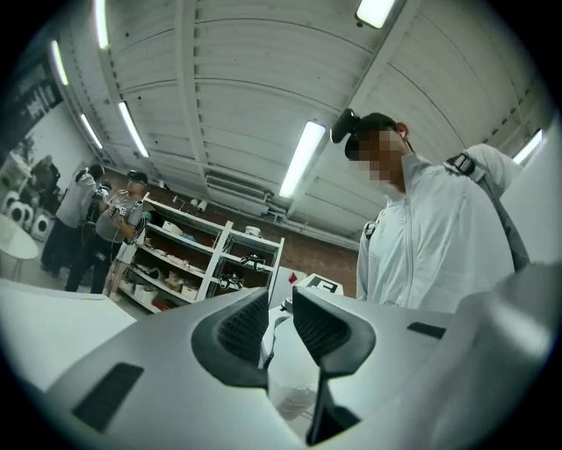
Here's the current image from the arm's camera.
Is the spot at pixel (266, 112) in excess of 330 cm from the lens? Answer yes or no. No
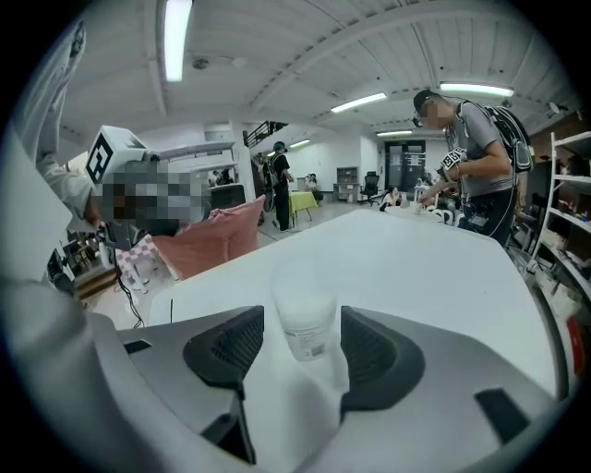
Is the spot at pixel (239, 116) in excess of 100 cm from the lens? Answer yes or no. Yes
